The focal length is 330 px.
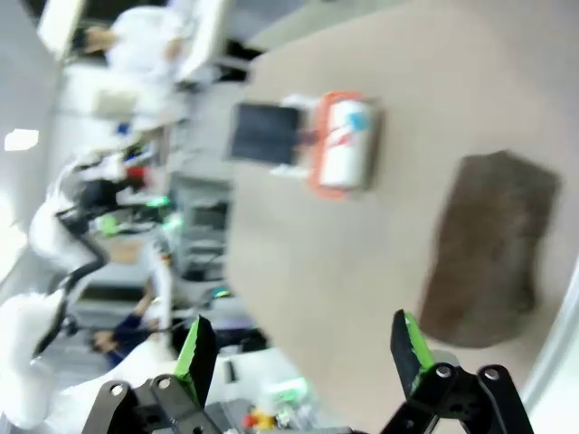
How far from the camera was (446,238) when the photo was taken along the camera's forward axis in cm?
28.0

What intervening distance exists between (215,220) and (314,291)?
1.775m

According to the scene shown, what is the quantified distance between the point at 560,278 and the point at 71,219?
671mm

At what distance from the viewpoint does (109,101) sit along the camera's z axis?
4.935 m

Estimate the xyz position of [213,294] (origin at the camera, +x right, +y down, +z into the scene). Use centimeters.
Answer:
(-56.2, 52.0, 237.7)

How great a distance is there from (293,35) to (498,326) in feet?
7.845

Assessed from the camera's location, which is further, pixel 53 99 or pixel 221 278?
pixel 53 99

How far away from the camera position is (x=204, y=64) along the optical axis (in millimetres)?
1366

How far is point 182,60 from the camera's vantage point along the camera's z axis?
177.8 centimetres

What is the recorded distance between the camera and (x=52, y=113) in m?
4.375

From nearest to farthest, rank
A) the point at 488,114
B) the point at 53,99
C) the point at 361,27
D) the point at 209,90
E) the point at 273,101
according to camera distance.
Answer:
the point at 488,114 → the point at 361,27 → the point at 273,101 → the point at 209,90 → the point at 53,99

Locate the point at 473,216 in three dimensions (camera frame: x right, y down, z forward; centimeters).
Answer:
(16.2, -0.7, 25.9)

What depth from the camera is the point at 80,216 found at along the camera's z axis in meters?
0.493

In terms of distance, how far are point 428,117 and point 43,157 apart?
5.734 m

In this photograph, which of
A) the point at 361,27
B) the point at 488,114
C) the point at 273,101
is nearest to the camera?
the point at 488,114

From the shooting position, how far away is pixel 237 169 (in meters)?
0.815

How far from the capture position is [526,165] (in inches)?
8.63

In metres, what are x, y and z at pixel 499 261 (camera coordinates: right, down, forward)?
(0.172, 0.031, 0.231)

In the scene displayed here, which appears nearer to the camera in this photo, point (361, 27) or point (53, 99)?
point (361, 27)

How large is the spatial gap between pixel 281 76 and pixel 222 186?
1.857 m

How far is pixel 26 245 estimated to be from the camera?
3508mm

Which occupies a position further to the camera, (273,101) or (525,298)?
(273,101)

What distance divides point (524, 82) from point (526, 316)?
8.23 inches
